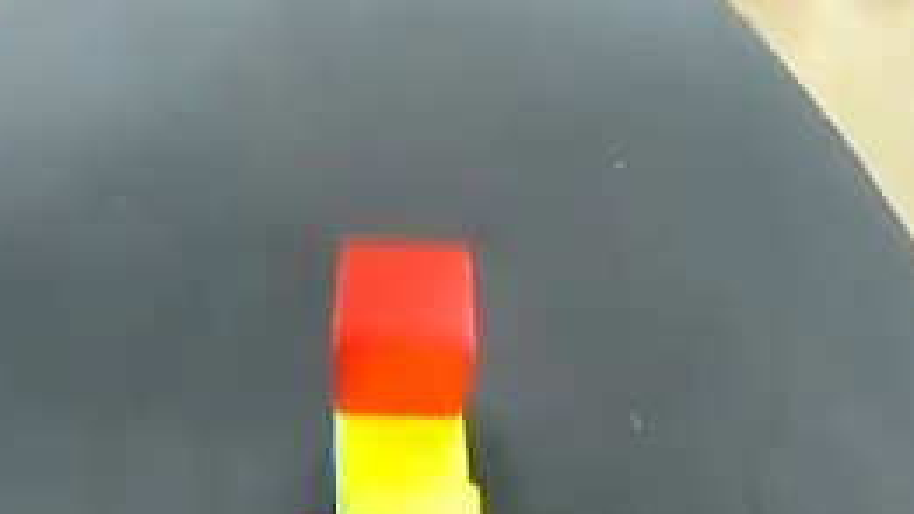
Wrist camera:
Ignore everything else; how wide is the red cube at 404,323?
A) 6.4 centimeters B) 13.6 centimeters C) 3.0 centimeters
C)
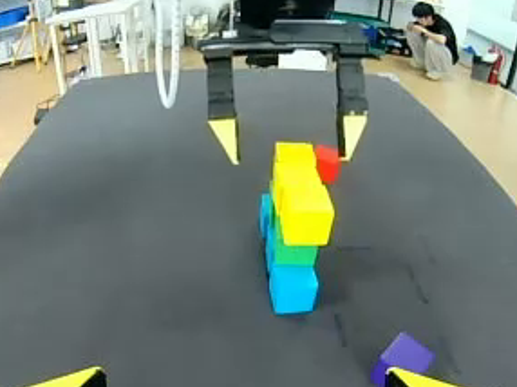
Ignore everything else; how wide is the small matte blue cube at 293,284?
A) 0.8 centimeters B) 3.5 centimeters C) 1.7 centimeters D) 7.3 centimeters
B)
